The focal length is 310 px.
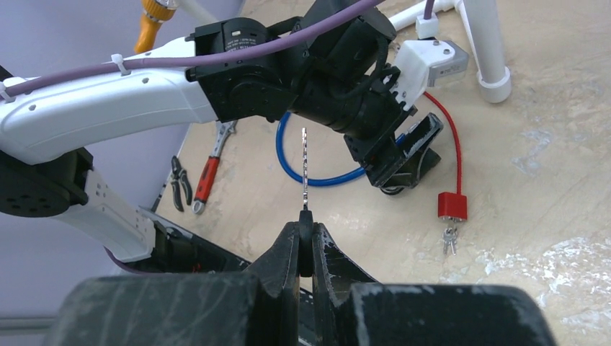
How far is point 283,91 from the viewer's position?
0.869 ft

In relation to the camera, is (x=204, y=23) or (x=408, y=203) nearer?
(x=408, y=203)

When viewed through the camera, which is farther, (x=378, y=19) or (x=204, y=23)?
(x=204, y=23)

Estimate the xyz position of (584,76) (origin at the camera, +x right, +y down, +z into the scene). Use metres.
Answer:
(0.327, -0.121, 0.369)

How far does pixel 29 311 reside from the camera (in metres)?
0.675

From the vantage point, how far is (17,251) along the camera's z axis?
0.647m

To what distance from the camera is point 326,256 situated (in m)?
0.097

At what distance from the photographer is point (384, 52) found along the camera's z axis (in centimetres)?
26.7

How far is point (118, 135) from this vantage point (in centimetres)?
28.5

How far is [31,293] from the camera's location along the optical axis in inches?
26.46

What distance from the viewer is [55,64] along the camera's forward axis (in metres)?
0.653

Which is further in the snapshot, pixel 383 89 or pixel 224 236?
pixel 224 236

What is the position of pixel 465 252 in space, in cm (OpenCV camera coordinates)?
(18.8, 9.2, 37.9)

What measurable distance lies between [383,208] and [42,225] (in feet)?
2.377

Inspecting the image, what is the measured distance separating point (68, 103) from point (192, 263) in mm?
433

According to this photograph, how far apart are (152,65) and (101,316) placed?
0.884ft

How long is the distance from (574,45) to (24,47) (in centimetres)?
92.9
